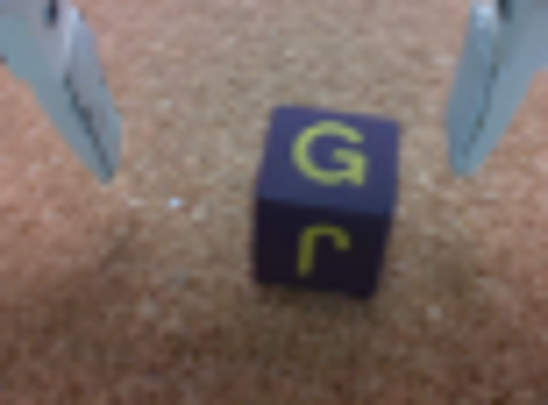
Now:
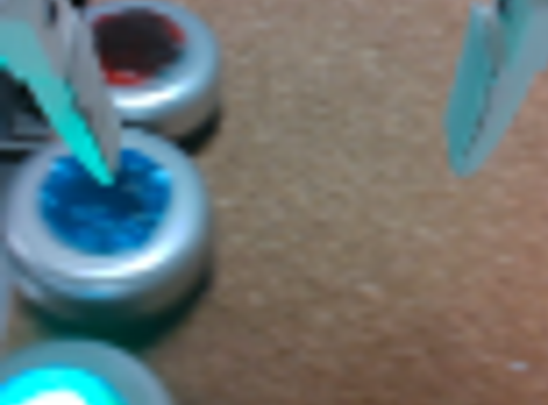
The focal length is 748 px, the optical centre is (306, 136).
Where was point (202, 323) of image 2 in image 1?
out of view
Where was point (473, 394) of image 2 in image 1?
[124, 244]
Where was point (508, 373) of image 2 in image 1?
[169, 213]
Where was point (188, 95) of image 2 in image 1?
out of view
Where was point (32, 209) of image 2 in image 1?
out of view
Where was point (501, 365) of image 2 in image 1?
[160, 208]
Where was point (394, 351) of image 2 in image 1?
[25, 221]
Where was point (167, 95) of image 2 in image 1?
out of view
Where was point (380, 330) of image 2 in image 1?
[8, 202]
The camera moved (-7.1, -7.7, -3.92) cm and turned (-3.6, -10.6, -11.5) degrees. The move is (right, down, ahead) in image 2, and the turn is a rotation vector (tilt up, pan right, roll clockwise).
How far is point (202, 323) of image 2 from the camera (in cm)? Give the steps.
Same point in image 1: out of view, so can't triangulate
Estimated depth ≈ 26.6 cm
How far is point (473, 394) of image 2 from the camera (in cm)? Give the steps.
Same point in image 1: (124, 244)
Lens distortion: small
Corrected for the turn = (124, 244) rotated by (3.6, 10.6, 11.5) degrees = (253, 171)
Disparity in y = 171 − 394 = -223 px
Pixels from centre = 171 − 136 = 35 px
Depth = (focal length × move down − pixels from centre × move ahead) / disparity = (748 × (-7.7) − 35 × (-3.92)) / (-223) = (-5759.6 − (-137.2)) / (-223) = -5622.4 / (-223) = 25.2 cm
